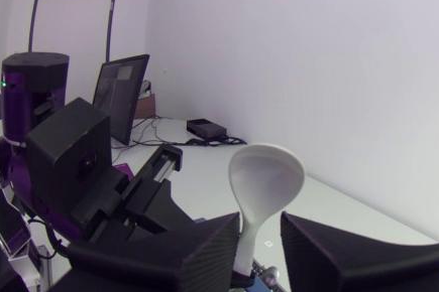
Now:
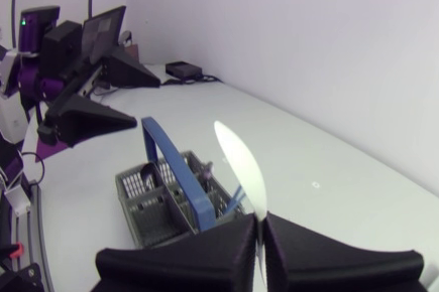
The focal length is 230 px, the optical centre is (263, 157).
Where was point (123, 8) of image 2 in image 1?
[146, 57]
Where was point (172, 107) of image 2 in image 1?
[198, 173]
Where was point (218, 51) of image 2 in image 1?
[244, 112]
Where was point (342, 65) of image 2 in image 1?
[383, 134]
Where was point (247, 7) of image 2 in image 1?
[278, 66]
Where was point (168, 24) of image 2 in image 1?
[188, 77]
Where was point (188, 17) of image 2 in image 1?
[211, 72]
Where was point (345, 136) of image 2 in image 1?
[384, 206]
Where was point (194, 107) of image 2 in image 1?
[223, 175]
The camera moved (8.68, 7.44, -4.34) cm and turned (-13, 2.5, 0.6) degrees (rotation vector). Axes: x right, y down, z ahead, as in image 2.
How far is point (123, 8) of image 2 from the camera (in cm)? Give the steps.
Match in image 1: (146, 57)
Lens distortion: too large to triangulate
Estimated depth ≈ 68.6 cm
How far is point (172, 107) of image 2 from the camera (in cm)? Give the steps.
Match in image 1: (198, 173)
Lens distortion: too large to triangulate
Estimated depth ≈ 82.5 cm
